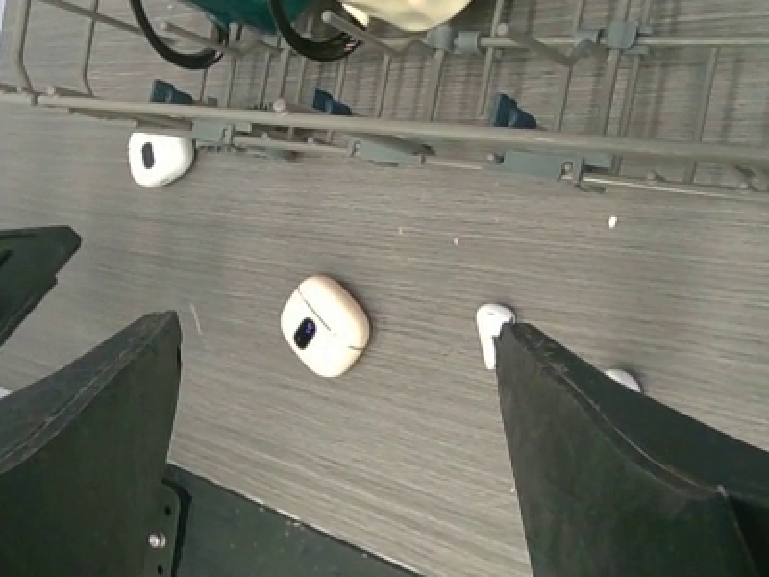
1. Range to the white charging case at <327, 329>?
0.402 meters
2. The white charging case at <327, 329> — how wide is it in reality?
0.051 meters
